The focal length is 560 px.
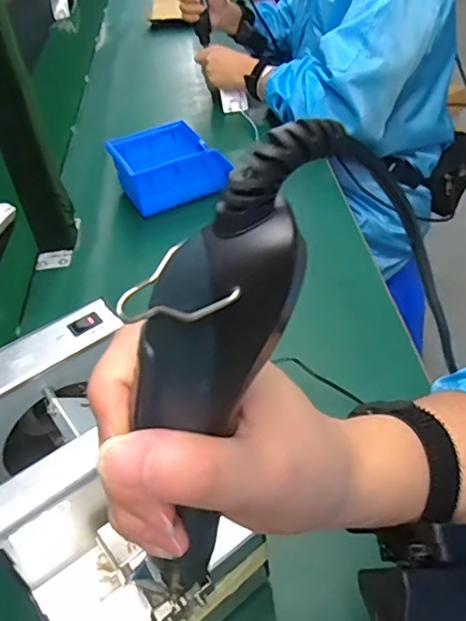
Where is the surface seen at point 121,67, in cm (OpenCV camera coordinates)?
(-23.4, -50.9, 114.8)

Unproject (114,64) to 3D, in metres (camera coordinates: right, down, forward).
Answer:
(-0.248, -0.514, 1.148)

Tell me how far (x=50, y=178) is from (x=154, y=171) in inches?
4.90

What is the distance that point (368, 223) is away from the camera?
3.189 ft

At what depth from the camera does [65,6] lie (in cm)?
146.5

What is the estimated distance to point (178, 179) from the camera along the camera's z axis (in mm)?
700

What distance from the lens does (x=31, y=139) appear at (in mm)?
581

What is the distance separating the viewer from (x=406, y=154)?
93.8 centimetres

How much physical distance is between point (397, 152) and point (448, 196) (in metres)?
0.149

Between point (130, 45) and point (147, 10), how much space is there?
248mm

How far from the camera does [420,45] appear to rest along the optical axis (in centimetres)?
76.4

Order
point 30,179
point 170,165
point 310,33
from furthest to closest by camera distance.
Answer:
point 310,33 > point 170,165 > point 30,179

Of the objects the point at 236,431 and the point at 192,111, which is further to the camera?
the point at 192,111

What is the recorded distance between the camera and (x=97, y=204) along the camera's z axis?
748 mm

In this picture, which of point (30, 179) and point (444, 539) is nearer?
point (444, 539)

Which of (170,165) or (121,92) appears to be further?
(121,92)

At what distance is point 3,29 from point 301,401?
47.7 cm

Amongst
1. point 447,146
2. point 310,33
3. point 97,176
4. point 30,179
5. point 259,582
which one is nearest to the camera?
point 259,582

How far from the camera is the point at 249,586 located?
38.4 centimetres

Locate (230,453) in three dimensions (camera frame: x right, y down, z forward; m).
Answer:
(-0.001, 0.045, 0.180)

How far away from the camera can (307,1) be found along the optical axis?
0.918 m

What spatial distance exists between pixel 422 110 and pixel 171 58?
1.950 feet

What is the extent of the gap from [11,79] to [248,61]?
45.8 cm
